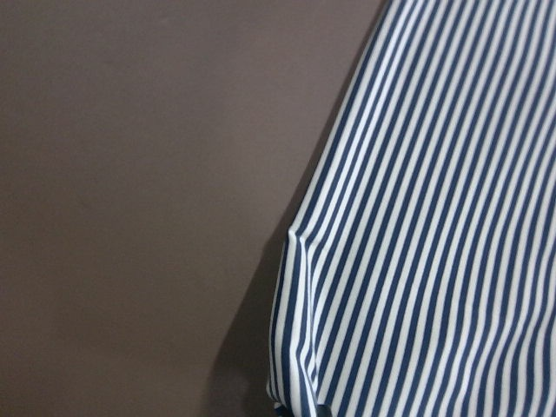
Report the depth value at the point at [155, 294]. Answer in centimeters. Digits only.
17.8

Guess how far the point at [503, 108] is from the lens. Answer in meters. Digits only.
0.203

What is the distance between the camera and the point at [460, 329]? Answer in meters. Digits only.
0.191

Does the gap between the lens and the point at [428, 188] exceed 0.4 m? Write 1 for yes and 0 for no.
0

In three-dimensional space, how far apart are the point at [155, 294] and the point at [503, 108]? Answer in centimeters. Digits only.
19.1

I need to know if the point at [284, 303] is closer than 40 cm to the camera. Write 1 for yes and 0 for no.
1

